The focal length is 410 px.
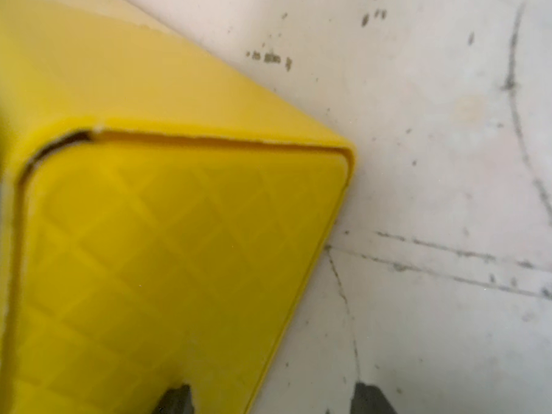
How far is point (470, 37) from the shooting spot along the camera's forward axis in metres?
0.083

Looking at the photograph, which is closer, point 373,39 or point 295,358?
point 373,39

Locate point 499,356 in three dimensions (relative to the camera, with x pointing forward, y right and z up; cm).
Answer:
(8.5, 4.5, -2.8)

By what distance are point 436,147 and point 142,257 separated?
6.5 centimetres

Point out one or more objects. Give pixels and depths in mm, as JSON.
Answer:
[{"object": "yellow lowest drawer", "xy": [150, 254], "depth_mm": 65}]

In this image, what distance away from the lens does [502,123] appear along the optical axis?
8.1 cm

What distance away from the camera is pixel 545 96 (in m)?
0.076

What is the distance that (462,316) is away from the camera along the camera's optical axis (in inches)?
3.52

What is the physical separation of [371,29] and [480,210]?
0.154 feet

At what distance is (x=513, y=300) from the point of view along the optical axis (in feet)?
0.270

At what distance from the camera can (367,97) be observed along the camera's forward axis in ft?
0.328

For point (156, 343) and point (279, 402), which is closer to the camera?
point (156, 343)

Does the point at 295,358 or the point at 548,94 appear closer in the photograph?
the point at 548,94

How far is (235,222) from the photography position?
2.99 inches

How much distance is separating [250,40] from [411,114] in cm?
5.9

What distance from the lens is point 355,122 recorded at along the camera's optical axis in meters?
0.103

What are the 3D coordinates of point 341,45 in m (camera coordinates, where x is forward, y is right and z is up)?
(0.104, 0.017, 0.039)

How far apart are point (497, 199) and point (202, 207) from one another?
5.8 cm
